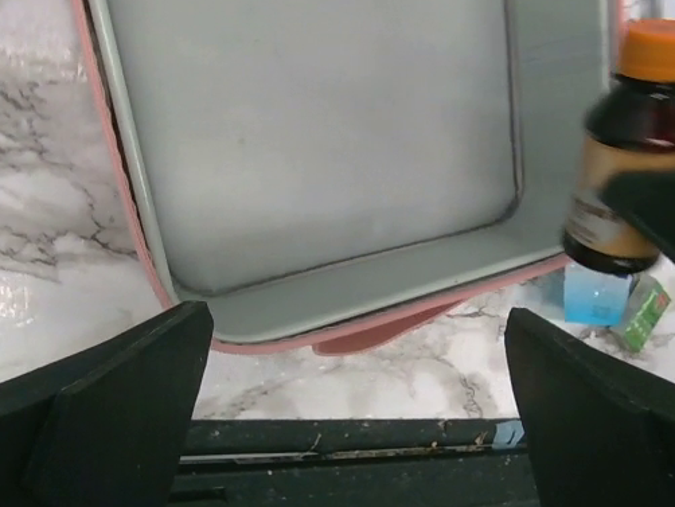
(1) The gripper must shift which way to line up with the brown bottle, left or right?
Solution: right
(2) side-to-side offset of the orange cap from fingertips
I need it in centimeters.
Solution: right: 10.7
(3) Depth estimate for the brown bottle, please. I need it in centimeters. Digits only.
Solution: 19.4
(4) how much further does the gripper need to advance to be level with the orange cap
I need it in centimeters. Digits only.
Solution: 9.1
